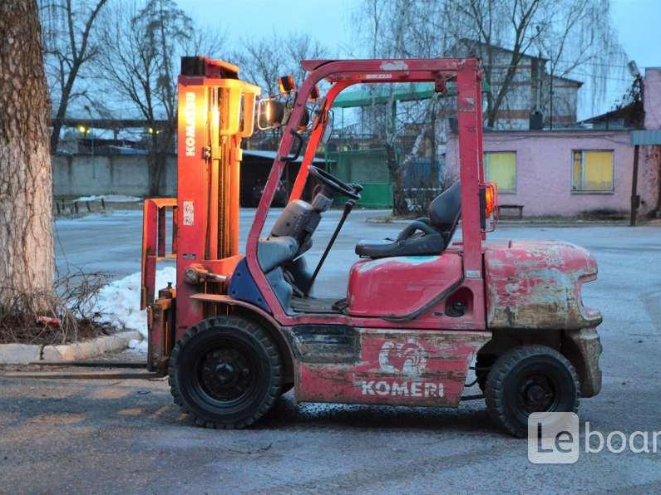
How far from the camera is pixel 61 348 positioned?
307 inches

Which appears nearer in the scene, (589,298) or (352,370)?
(352,370)

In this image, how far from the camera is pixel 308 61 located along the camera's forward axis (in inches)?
218

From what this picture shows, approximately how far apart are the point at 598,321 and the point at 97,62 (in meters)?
47.9

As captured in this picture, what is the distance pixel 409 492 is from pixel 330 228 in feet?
77.2

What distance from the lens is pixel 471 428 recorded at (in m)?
5.77

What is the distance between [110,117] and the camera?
4888 centimetres

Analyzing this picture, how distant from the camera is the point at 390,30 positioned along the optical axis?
35.8 m

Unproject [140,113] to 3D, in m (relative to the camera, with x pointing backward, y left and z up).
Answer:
(-54.12, 12.67, 8.93)

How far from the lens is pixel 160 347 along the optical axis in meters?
5.91

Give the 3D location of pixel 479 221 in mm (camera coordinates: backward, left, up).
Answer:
(-5453, -1003, 176)

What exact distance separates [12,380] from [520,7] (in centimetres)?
3854

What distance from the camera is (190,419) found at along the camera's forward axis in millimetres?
5844

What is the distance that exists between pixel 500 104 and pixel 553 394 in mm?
42203

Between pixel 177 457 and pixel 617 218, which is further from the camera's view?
pixel 617 218

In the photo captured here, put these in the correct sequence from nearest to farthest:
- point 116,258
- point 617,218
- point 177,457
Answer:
1. point 177,457
2. point 116,258
3. point 617,218

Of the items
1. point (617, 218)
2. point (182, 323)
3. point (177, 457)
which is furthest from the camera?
point (617, 218)

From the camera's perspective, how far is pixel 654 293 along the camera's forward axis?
12574mm

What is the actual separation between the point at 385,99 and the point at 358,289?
29270mm

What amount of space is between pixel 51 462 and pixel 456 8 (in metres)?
35.4

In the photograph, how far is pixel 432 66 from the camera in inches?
216

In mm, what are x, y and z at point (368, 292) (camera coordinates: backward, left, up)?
(-5525, -261, -309)

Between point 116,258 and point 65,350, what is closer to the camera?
point 65,350
